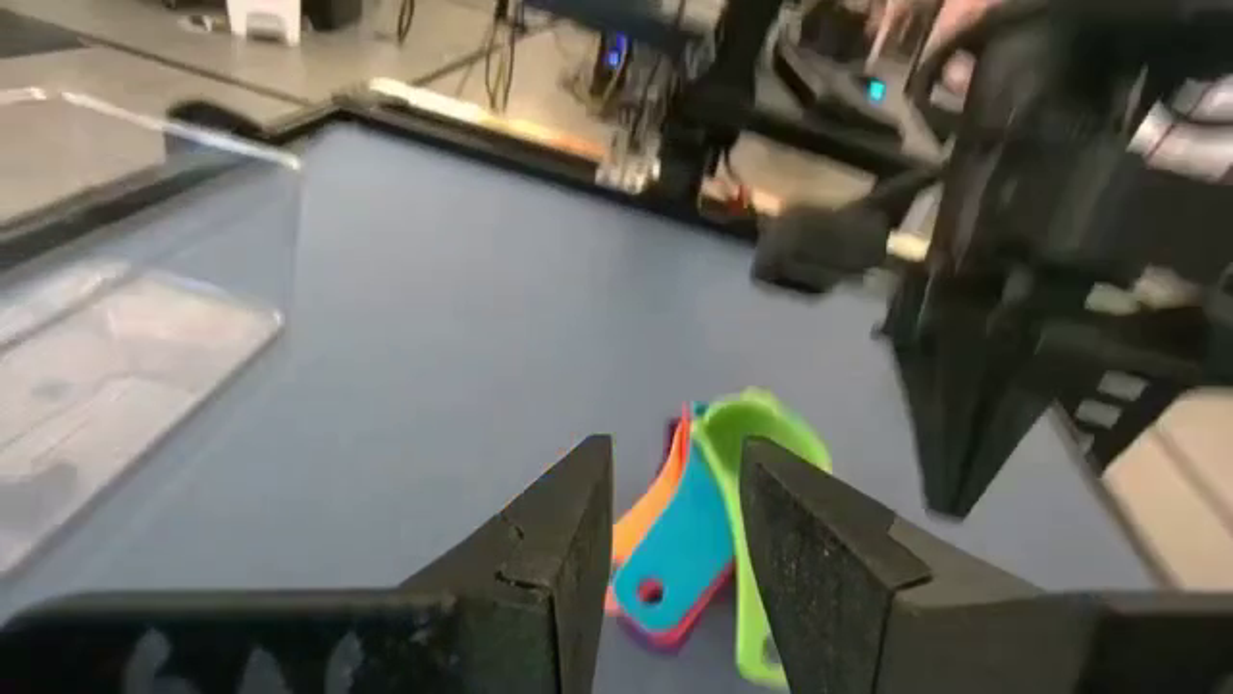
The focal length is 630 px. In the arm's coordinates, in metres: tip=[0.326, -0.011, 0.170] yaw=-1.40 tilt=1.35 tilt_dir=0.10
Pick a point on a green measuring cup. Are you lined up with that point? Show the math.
Green measuring cup: at (746, 415)
Going straight down, the gripper lands: below the image
Offset right in the image: about 0.082 m
Offset up in the image: about 0.161 m
Image right, in the arm's axes = (cos(yaw), sin(yaw)) = (cos(-1.40), sin(-1.40)) = (0.170, -0.985)
Image up, in the arm's axes = (-sin(yaw), cos(yaw)) = (0.985, 0.170)
Move = offset right * image right + offset up * image up = 0.082 * (0.170, -0.985) + 0.161 * (0.985, 0.170) = (0.173, -0.053) m
Target = tip + move = (0.326, -0.011) + (0.173, -0.053) = (0.499, -0.064) m
Length of the move = sqrt(0.173^2 + (-0.053)^2) = 0.181 m
Lined up (within 0.02 m)? 0.181 >= 0.02, so no
